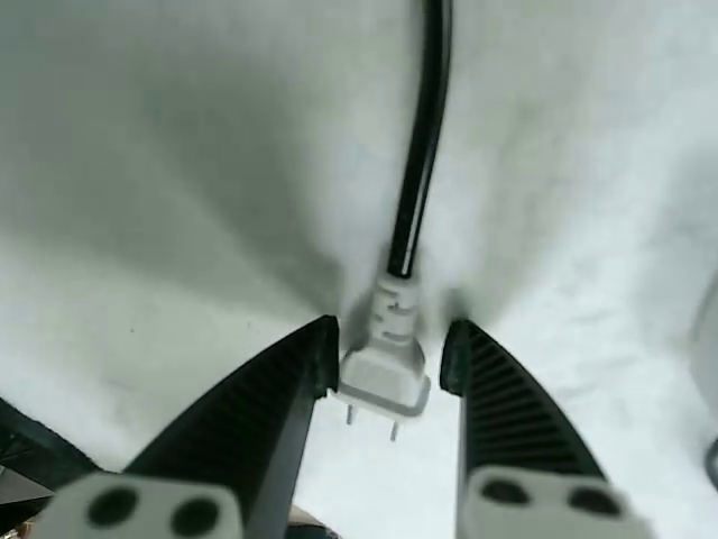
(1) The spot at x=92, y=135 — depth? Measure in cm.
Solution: About 9.1 cm from the camera.
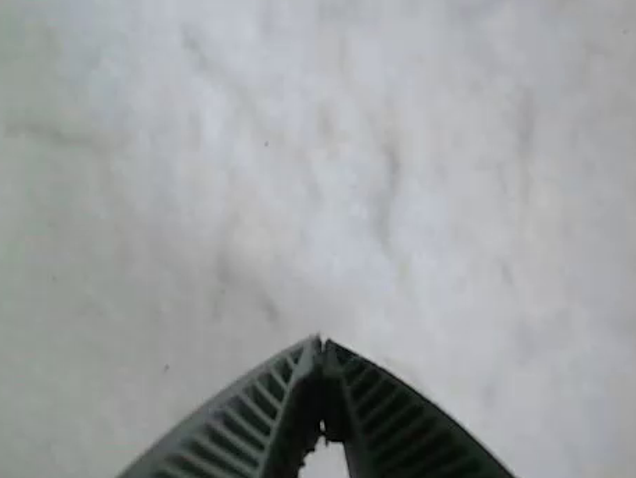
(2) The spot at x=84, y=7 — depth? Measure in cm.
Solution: About 16.1 cm from the camera.
